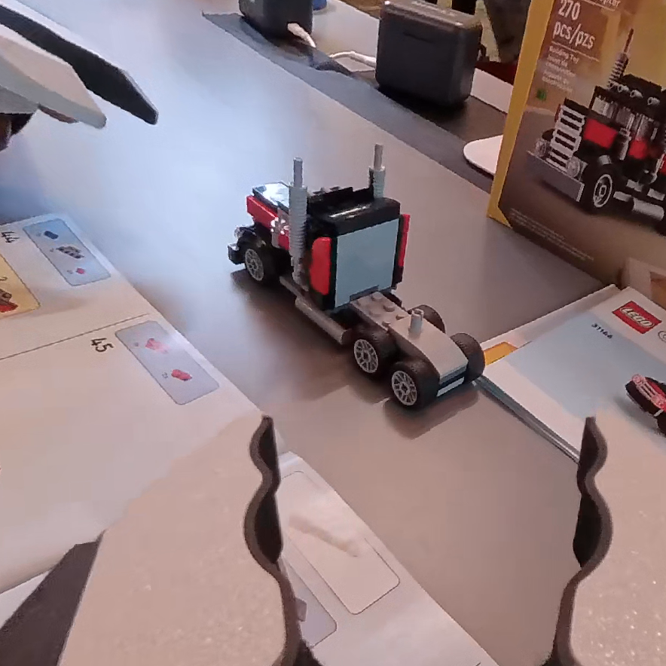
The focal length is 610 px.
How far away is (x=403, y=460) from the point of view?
0.22 meters

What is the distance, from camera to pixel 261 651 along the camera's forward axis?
0.228 ft

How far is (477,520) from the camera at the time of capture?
7.83 inches

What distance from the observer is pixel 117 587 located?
82mm

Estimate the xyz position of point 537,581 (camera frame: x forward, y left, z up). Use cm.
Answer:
(17.9, -6.8, -8.2)

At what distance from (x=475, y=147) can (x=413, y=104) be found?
0.09m

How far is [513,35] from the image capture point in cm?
269.0

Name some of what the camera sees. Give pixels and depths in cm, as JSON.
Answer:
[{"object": "truck", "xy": [349, 293], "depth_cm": 26.7}]

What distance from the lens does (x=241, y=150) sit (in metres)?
0.44

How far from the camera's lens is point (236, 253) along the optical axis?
0.32m

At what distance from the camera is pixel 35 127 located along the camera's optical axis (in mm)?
433

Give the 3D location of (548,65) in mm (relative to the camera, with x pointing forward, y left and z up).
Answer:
(325, -114, 130)
